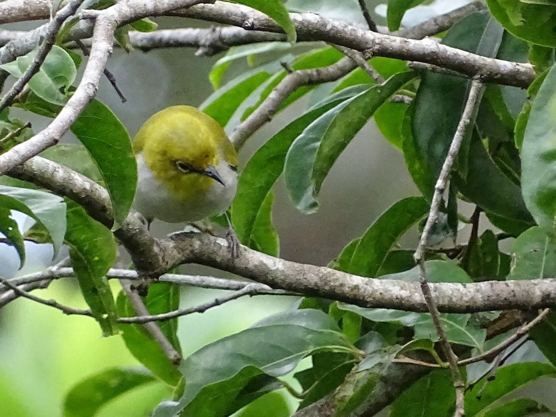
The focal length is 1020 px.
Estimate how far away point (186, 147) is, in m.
0.463
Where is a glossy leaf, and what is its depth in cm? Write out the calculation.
Location: (270, 168)
Edges: (231, 221), (354, 87)
Span in pixels = √((354 − 231)² + (221 − 87)²) = 182 px
Actual span ≈ 7.7 cm
Depth = focal length × actual span / span in pixels = 1020 × 7.7 / 182 = 43.2 cm
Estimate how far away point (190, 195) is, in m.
0.466
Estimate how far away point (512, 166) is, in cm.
41.5
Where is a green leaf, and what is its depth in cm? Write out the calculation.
Location: (450, 93)
Edges: (433, 180), (480, 11)
Span in pixels = √((480 − 433)² + (180 − 11)²) = 175 px
Actual span ≈ 6.8 cm
Depth = focal length × actual span / span in pixels = 1020 × 6.8 / 175 = 39.6 cm
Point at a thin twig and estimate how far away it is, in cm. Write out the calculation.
Location: (196, 309)
Edges: (118, 321), (258, 290)
Span in pixels = √((258 − 118)² + (321 − 290)²) = 143 px
Actual span ≈ 5.6 cm
Depth = focal length × actual span / span in pixels = 1020 × 5.6 / 143 = 39.9 cm
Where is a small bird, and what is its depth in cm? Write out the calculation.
Location: (185, 167)
Edges: (166, 108), (234, 255)
Span in pixels = √((234 − 166)² + (255 − 108)²) = 162 px
Actual span ≈ 7.4 cm
Depth = focal length × actual span / span in pixels = 1020 × 7.4 / 162 = 46.6 cm
